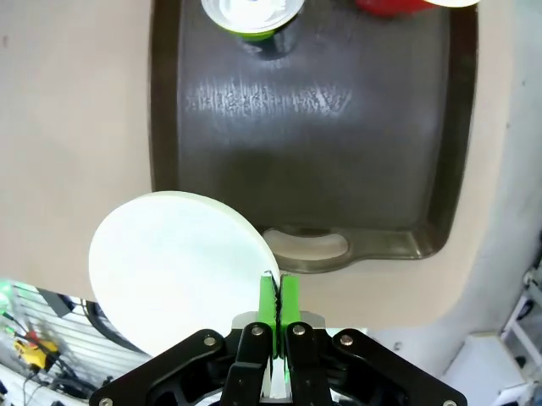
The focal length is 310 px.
<question>Range to the spot at x=151, y=293 (millimeters)?</question>
<answer>~172 millimeters</answer>
<question>Tell me the distance from the viewpoint to the spot at x=500, y=58. Report lengths in millimeters.</question>
<answer>~226 millimeters</answer>
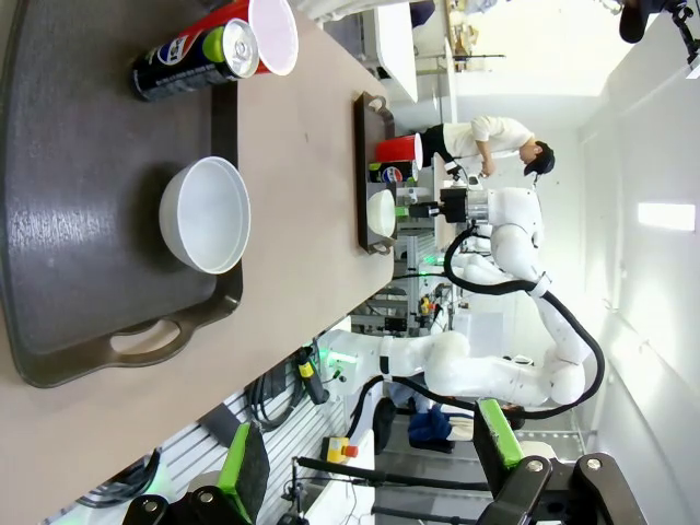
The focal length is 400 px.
<question>Range to the spot at x=339, y=242 (millimeters)?</question>
<answer>~820 millimeters</answer>
<question>Tell me the distance from the viewpoint to the spot at x=176, y=318. Report lengths in millimeters.</question>
<answer>~386 millimeters</answer>
